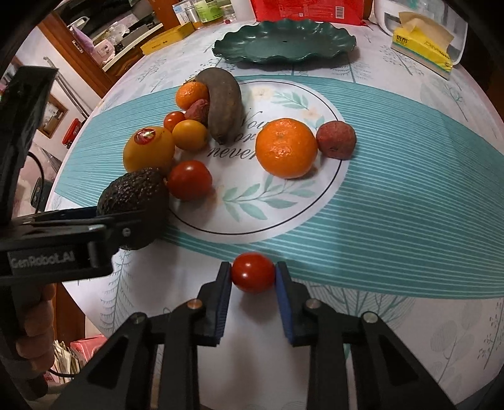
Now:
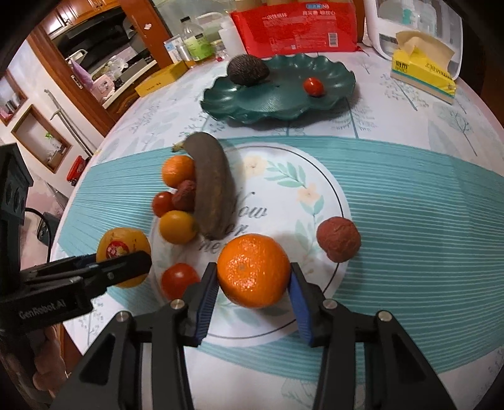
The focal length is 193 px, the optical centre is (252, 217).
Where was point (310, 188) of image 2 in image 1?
[312, 110]
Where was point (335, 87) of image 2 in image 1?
[338, 46]
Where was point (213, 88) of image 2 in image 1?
[223, 39]
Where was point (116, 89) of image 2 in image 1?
[116, 53]
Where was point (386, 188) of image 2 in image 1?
[380, 118]
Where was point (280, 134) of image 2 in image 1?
[286, 74]
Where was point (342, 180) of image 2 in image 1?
[341, 108]
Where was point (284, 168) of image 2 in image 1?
[289, 96]
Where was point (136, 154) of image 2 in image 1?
[144, 96]
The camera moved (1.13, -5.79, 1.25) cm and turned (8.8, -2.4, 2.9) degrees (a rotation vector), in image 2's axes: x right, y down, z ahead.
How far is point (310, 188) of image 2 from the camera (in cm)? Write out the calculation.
In image 1: (312, 110)
Lens distortion: too large to triangulate
Depth by eye ≈ 16.4 cm
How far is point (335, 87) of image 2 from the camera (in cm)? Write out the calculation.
In image 1: (338, 46)
Lens distortion: too large to triangulate
Depth by eye ≈ 20.9 cm
